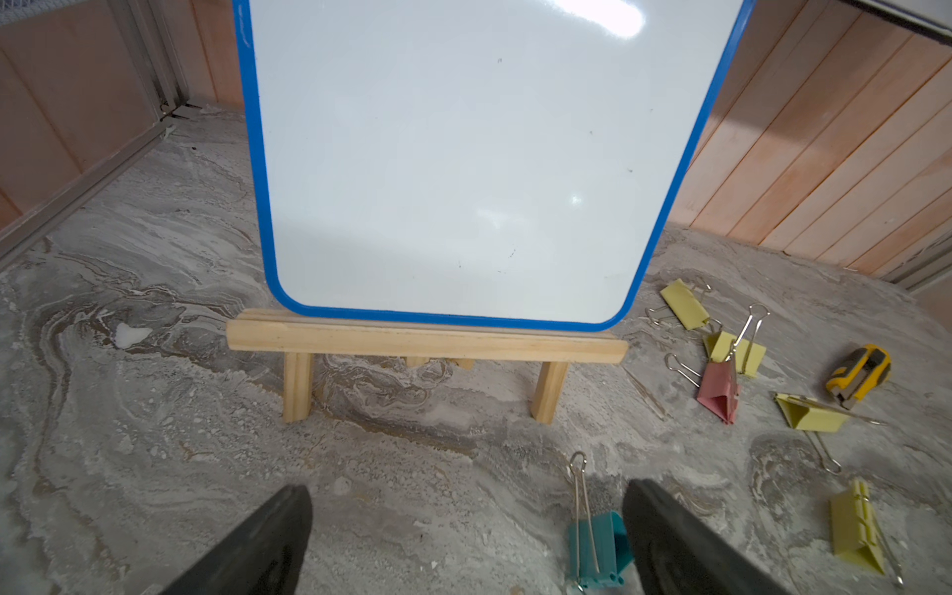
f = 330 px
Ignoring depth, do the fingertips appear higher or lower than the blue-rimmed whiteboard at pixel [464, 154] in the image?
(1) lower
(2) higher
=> (1)
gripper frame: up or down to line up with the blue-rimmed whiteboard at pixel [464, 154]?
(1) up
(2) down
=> (1)
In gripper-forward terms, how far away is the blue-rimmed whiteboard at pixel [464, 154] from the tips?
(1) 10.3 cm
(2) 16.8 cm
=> (1)
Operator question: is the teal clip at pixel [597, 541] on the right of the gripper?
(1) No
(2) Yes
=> (2)
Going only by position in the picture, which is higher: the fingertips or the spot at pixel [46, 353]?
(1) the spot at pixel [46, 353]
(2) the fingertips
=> (1)
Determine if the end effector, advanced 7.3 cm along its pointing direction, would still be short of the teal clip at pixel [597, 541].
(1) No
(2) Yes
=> (1)
